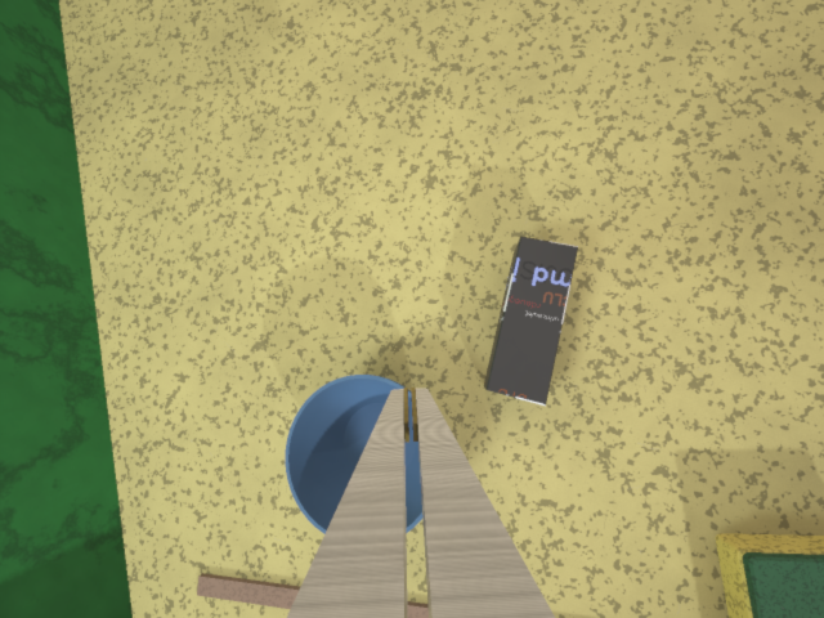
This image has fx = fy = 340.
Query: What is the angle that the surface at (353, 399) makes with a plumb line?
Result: 37 degrees
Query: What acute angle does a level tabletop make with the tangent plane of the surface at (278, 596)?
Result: 0 degrees
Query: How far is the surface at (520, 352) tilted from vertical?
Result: 90 degrees
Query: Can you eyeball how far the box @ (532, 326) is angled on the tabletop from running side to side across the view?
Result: 76 degrees
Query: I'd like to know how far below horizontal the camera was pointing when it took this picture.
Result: 77 degrees
